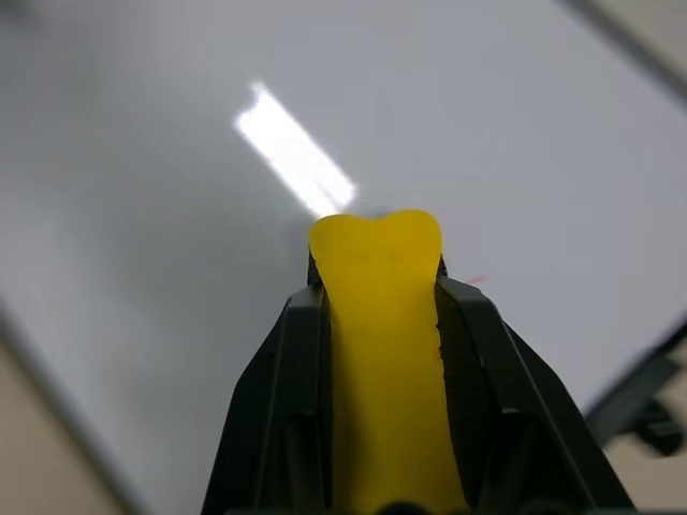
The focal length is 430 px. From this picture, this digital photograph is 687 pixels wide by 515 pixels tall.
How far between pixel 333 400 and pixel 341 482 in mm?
15

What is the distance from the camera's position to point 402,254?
9.9 centimetres

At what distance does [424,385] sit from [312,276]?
1.40 inches

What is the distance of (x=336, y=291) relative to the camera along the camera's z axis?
94 millimetres

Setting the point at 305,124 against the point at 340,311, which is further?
the point at 305,124

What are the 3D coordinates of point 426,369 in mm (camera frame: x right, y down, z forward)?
(18, 23, 88)

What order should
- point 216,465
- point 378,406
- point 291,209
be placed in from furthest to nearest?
point 291,209 → point 378,406 → point 216,465

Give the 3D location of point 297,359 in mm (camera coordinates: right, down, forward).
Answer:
(-6, 16, 68)

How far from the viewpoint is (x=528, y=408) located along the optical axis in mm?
61

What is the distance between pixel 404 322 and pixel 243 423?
0.042m

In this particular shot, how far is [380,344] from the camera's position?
8.9 cm

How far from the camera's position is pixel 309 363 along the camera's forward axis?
6.7 cm

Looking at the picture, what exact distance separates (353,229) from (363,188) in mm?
27

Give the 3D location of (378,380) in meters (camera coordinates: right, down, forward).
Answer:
(0.008, 0.025, 0.086)

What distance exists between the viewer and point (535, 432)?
0.200 ft

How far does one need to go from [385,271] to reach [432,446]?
0.123ft

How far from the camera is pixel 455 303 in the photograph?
0.265ft

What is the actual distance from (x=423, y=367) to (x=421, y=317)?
1.1 cm

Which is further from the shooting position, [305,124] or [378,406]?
[305,124]

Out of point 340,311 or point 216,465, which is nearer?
point 216,465

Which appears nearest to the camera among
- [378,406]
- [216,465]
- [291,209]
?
[216,465]

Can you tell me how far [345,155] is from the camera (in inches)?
5.02

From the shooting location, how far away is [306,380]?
0.065 m
